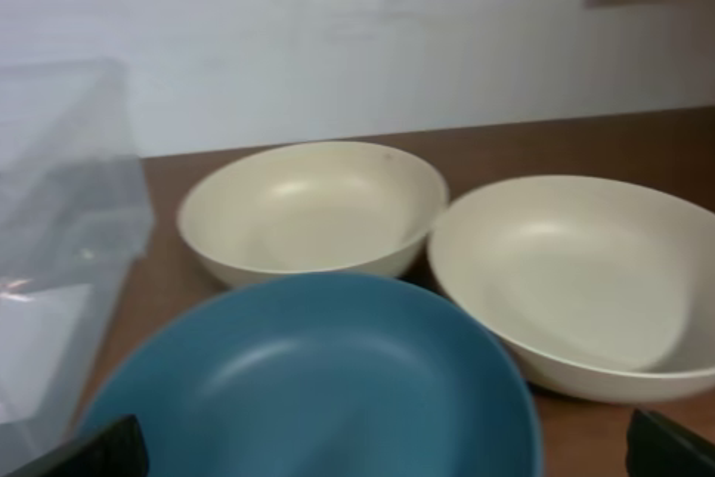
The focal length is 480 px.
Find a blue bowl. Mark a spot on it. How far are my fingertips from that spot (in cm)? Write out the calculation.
Where the fingertips would meet: pixel (372, 439), depth ~ 9.5 cm
Blue bowl: pixel (327, 396), depth ~ 26.6 cm
Ahead = object depth - fingertip depth = 26.6 - 9.5 = 17.1 cm
Right of the fingertips ~ -2.6 cm
Down from the fingertips ~ 3.9 cm
Total distance = sqrt(ahead**2 + right**2 + down**2) = sqrt(17.1**2 + (-2.6)**2 + 3.9**2) = 17.7 cm
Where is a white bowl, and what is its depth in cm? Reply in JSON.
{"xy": [633, 296], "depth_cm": 33.3}
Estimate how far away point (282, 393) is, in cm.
26.8
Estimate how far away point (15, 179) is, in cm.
21.8
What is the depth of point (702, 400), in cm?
26.1
